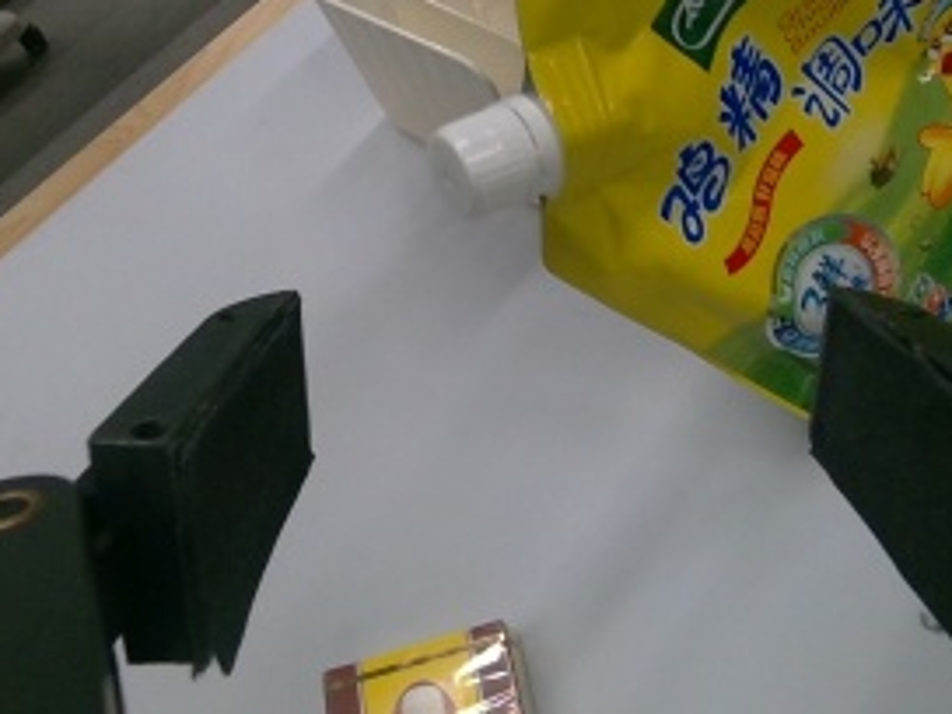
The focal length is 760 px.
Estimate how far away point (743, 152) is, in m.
0.183
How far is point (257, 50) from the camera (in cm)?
45.5
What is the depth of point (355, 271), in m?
0.346
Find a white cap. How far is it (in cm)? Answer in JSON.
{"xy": [495, 148], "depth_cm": 14.3}
